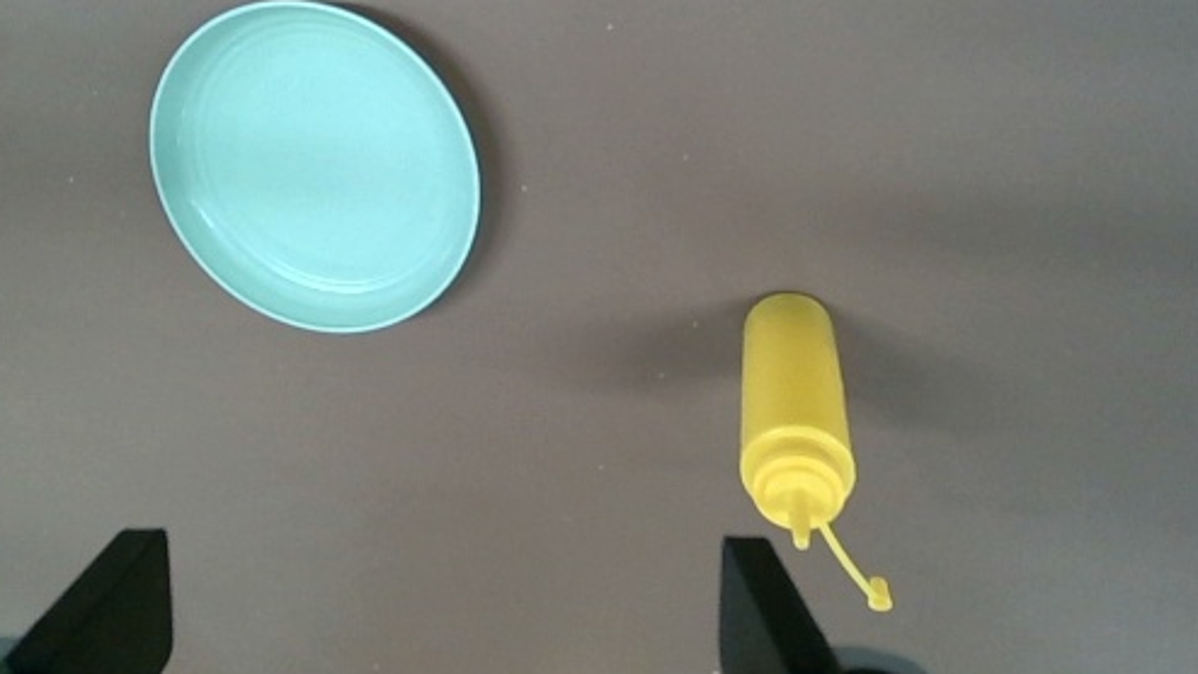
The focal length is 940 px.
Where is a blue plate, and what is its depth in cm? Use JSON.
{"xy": [311, 156], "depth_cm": 54.6}
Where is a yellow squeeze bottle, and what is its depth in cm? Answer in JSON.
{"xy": [796, 454], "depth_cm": 37.2}
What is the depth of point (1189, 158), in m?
0.443
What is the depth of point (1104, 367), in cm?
48.9
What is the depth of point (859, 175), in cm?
48.3
